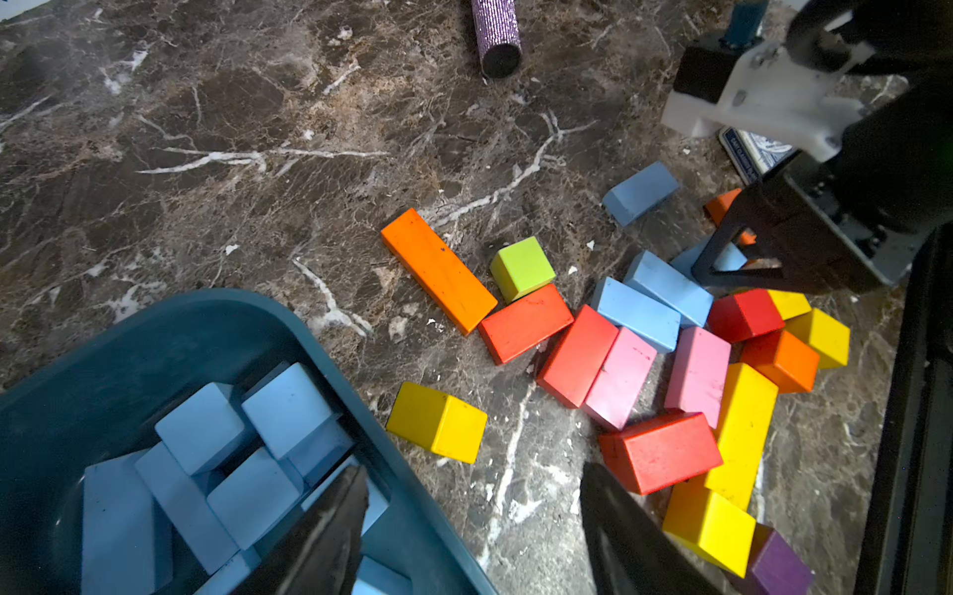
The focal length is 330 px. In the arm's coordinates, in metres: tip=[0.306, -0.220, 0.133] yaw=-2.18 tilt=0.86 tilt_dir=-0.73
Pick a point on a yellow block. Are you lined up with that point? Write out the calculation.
Yellow block: pixel (432, 418)
Going straight down, the gripper lands at: (445, 455)
Gap right in the image ≈ -0.008 m
Gap up in the image ≈ 0.018 m
Image right, in the arm's axes = (cos(yaw), sin(yaw)) = (cos(-2.18), sin(-2.18)) = (-0.572, -0.820)
Image up, in the arm's axes = (-sin(yaw), cos(yaw)) = (0.820, -0.572)
Move = gap right × image right + gap up × image up = -0.008 × (-0.572, -0.820) + 0.018 × (0.820, -0.572) = (0.019, -0.004) m
New position = tip + move = (0.306, -0.220) + (0.019, -0.004) = (0.325, -0.224) m
Length of the move = √(0.019² + (-0.004)²) = 0.019 m
Lined up (within 0.02 m)? 0.019 < 0.02, so yes
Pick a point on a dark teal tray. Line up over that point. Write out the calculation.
Dark teal tray: pixel (81, 414)
Going straight down, the gripper lands at: (445, 455)
Gap right in the image ≈ -0.169 m
Gap up in the image ≈ 0.019 m
Image right, in the arm's axes = (cos(yaw), sin(yaw)) = (cos(-2.18), sin(-2.18)) = (-0.572, -0.820)
Image up, in the arm's axes = (-sin(yaw), cos(yaw)) = (0.820, -0.572)
Move = gap right × image right + gap up × image up = -0.169 × (-0.572, -0.820) + 0.019 × (0.820, -0.572) = (0.112, 0.128) m
New position = tip + move = (0.306, -0.220) + (0.112, 0.128) = (0.418, -0.092) m
Length of the move = √(0.112² + 0.128²) = 0.170 m
Lined up before moving (within 0.02 m)? 0.170 ≥ 0.02, so no
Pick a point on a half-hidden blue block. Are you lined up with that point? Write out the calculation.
Half-hidden blue block: pixel (630, 308)
Going straight down, the gripper lands at: (445, 455)
Gap right in the image ≈ 0.131 m
Gap up in the image ≈ 0.088 m
Image right, in the arm's axes = (cos(yaw), sin(yaw)) = (cos(-2.18), sin(-2.18)) = (-0.572, -0.820)
Image up, in the arm's axes = (-sin(yaw), cos(yaw)) = (0.820, -0.572)
Move = gap right × image right + gap up × image up = 0.131 × (-0.572, -0.820) + 0.088 × (0.820, -0.572) = (-0.003, -0.158) m
New position = tip + move = (0.306, -0.220) + (-0.003, -0.158) = (0.303, -0.378) m
Length of the move = √((-0.003)² + (-0.158)²) = 0.158 m
Lined up (within 0.02 m)? 0.158 ≥ 0.02, so no
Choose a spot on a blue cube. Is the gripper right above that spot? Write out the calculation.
Blue cube: pixel (646, 189)
Going straight down, the gripper lands at: (445, 455)
Gap right in the image ≈ 0.163 m
Gap up in the image ≈ 0.186 m
Image right, in the arm's axes = (cos(yaw), sin(yaw)) = (cos(-2.18), sin(-2.18)) = (-0.572, -0.820)
Image up, in the arm's axes = (-sin(yaw), cos(yaw)) = (0.820, -0.572)
Move = gap right × image right + gap up × image up = 0.163 × (-0.572, -0.820) + 0.186 × (0.820, -0.572) = (0.059, -0.240) m
New position = tip + move = (0.306, -0.220) + (0.059, -0.240) = (0.365, -0.460) m
Length of the move = √(0.059² + (-0.240)²) = 0.247 m
Lined up (within 0.02 m)? 0.247 ≥ 0.02, so no
